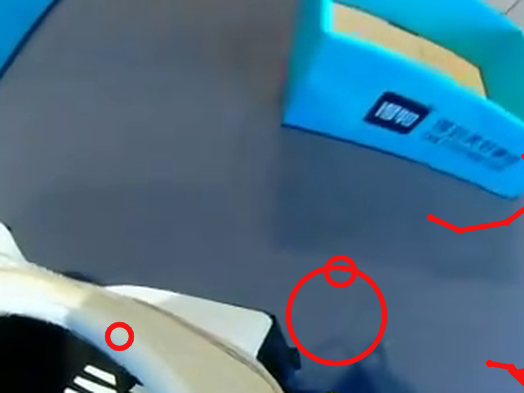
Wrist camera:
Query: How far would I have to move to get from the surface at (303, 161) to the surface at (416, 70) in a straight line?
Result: about 15.4 centimeters
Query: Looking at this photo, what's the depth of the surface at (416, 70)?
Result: about 26.2 centimeters
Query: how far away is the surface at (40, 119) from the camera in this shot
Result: about 32.6 centimeters
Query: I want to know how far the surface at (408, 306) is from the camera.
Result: about 31.8 centimeters
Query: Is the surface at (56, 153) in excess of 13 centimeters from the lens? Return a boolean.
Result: true
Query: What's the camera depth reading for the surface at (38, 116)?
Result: about 32.8 centimeters
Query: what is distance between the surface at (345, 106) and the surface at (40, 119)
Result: about 33.9 centimeters
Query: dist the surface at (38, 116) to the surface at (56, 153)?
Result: about 6.7 centimeters
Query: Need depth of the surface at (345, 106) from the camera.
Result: about 32.7 centimeters
